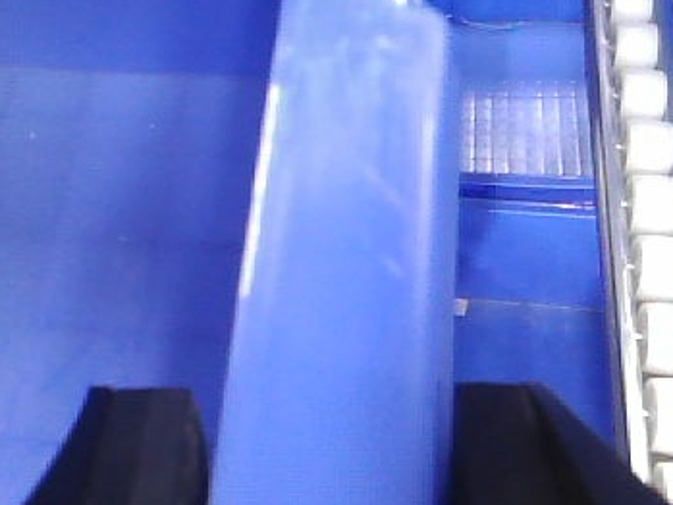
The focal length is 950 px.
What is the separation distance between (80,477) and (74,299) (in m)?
0.202

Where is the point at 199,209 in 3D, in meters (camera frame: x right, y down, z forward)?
(-0.043, -0.014, 0.300)

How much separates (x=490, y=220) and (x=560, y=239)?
6.8 cm

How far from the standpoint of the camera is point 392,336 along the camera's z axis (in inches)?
3.94

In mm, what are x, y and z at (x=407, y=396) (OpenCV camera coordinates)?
(7, 14, 98)

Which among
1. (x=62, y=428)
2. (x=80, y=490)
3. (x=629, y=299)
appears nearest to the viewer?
(x=80, y=490)

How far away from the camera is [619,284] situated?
435 mm

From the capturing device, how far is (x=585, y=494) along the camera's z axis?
88 millimetres

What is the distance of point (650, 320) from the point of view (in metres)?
0.421

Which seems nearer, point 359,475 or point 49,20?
point 359,475

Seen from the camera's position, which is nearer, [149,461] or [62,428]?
[149,461]

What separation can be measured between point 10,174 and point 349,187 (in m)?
0.227

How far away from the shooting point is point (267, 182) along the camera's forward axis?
0.109m

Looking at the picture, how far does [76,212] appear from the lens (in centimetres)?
30.1

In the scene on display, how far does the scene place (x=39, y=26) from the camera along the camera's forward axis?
302 mm

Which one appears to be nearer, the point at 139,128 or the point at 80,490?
the point at 80,490

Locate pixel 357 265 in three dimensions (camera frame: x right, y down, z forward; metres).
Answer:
(0.002, 0.001, 0.104)

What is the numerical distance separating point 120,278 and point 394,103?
193 millimetres

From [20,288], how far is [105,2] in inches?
3.61

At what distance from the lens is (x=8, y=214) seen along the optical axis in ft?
0.990

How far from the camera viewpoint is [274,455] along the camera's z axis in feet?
0.315

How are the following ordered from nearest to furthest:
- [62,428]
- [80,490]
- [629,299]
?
[80,490] < [62,428] < [629,299]
